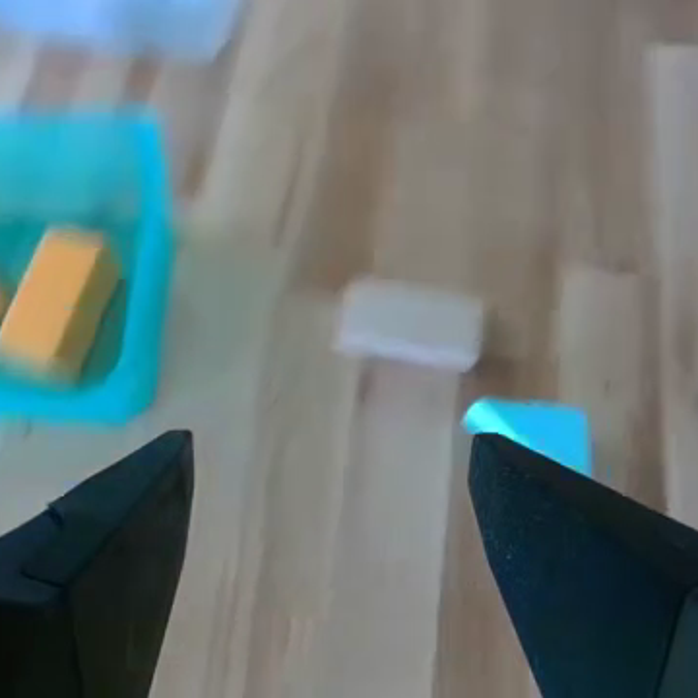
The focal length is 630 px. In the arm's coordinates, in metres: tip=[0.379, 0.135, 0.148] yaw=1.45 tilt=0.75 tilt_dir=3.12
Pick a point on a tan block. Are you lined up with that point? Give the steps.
Tan block: pixel (57, 307)
Where the gripper would land if lowered straight down: (346, 552)
Offset right in the image ≈ -0.121 m
Offset up in the image ≈ 0.099 m
Image right, in the arm's axes = (cos(yaw), sin(yaw)) = (cos(1.45), sin(1.45)) = (0.121, 0.993)
Image up, in the arm's axes = (-sin(yaw), cos(yaw)) = (-0.993, 0.121)
Move = offset right × image right + offset up × image up = -0.121 × (0.121, 0.993) + 0.099 × (-0.993, 0.121) = (-0.113, -0.108) m
New position = tip + move = (0.379, 0.135) + (-0.113, -0.108) = (0.266, 0.027) m
Length of the move = √((-0.113)² + (-0.108)²) = 0.156 m
Lined up (within 0.02 m)? 0.156 ≥ 0.02, so no
